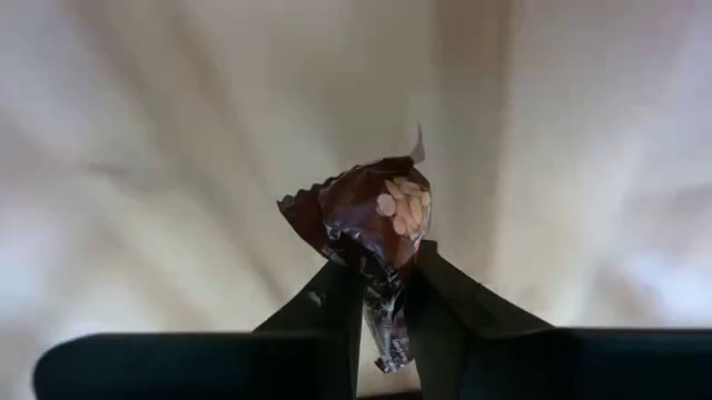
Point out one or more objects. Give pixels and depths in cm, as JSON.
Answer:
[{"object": "dark brown-red bar", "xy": [378, 222], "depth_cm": 8.1}]

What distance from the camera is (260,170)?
0.11m

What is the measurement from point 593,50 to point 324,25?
0.230ft

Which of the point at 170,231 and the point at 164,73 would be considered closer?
the point at 164,73

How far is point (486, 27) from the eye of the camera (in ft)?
0.29

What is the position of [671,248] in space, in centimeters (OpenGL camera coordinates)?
(13.0, -2.1, -14.7)

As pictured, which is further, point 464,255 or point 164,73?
point 464,255

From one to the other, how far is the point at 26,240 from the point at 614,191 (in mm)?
210

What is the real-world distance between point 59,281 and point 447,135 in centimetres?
15.9

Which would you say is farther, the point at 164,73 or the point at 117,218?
the point at 117,218

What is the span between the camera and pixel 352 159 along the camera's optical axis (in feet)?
0.37

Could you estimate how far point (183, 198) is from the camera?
119 millimetres

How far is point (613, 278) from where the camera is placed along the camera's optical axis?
15.9cm

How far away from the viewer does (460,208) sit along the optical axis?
0.417 feet

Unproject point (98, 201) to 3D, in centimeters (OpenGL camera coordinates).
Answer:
(-8.5, -0.1, -11.8)

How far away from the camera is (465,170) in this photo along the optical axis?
0.383 feet

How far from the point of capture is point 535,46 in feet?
0.30

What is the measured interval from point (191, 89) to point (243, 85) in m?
0.01
